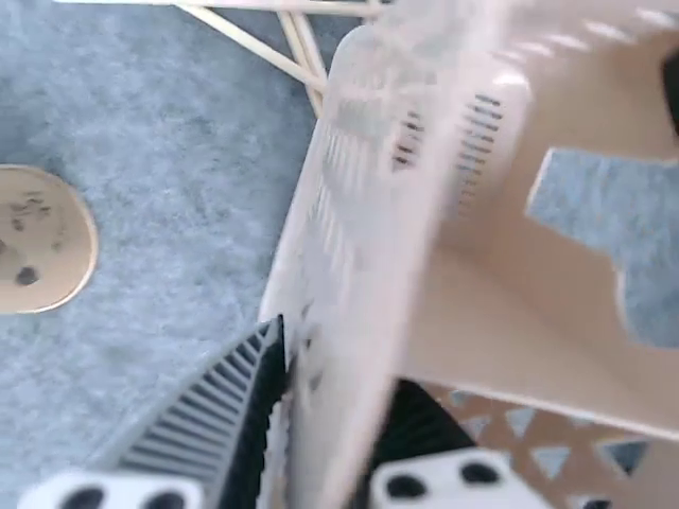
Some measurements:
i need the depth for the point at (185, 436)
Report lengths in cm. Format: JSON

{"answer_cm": 8.4}

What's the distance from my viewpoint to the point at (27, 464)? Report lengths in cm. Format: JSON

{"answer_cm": 28.4}

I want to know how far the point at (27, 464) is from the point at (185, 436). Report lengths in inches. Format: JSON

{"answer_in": 10.6}

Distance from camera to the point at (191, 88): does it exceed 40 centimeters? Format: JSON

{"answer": false}

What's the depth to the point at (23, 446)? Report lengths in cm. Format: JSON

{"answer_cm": 27.9}

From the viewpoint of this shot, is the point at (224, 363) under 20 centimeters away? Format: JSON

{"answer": true}

